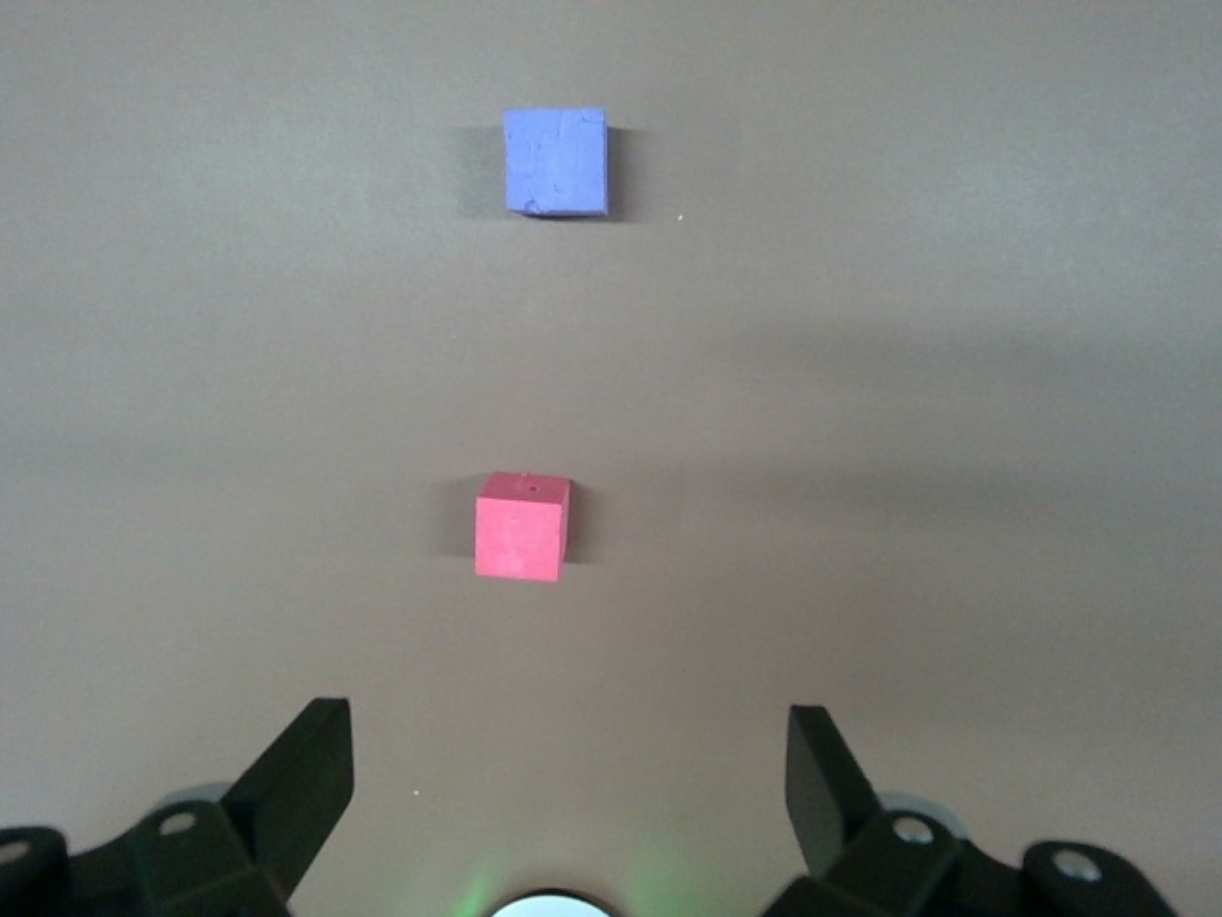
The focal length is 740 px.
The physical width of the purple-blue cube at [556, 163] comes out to 2.5 in.
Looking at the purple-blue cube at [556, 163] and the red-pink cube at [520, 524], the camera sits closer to the purple-blue cube.
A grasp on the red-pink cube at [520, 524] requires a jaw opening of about 2.6 in.
